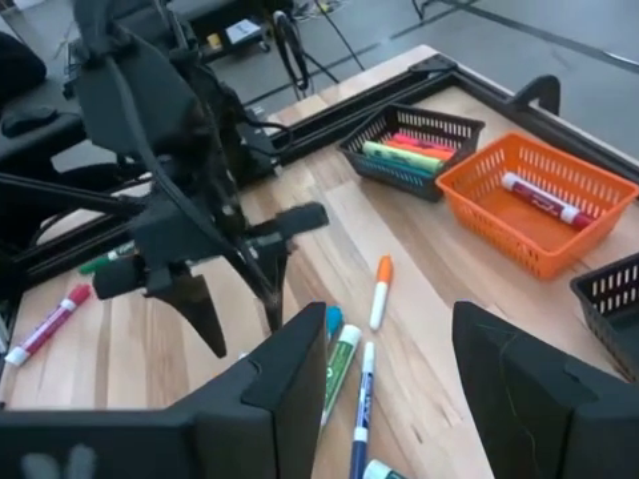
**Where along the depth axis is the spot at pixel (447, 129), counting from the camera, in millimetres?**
The spot at pixel (447, 129) sits about 535mm away.

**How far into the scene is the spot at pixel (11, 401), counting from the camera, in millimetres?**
It's about 506mm away.

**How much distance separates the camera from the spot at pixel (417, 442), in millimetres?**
I'd say 330mm.

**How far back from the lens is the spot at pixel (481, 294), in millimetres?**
399mm, roughly.

